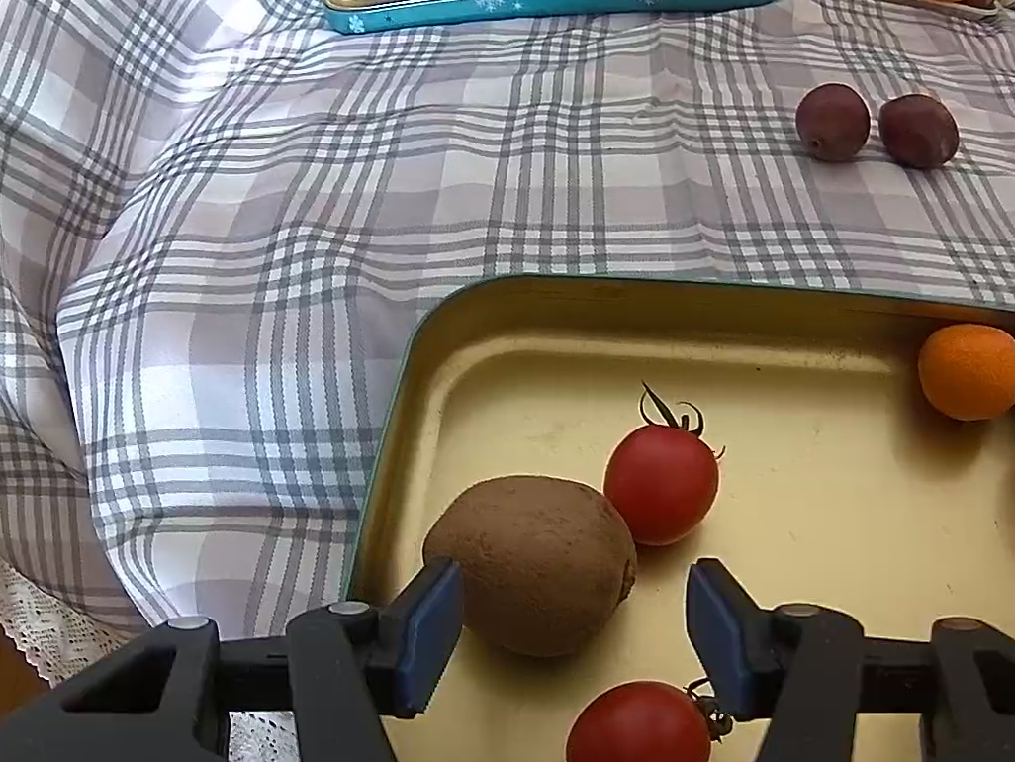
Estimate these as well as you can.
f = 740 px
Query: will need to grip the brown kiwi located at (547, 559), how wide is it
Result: 5.0 centimeters.
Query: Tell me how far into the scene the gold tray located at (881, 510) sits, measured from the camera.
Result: 23.8 centimeters.
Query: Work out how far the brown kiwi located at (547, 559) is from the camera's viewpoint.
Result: 17.6 centimeters.
